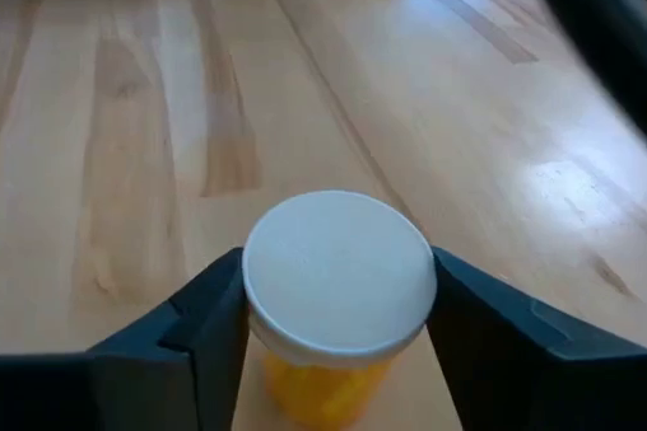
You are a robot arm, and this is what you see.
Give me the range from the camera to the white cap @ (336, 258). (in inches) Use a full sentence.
The estimated depth of the white cap @ (336, 258) from the camera is 3.6 in.
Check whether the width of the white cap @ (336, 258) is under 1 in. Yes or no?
no
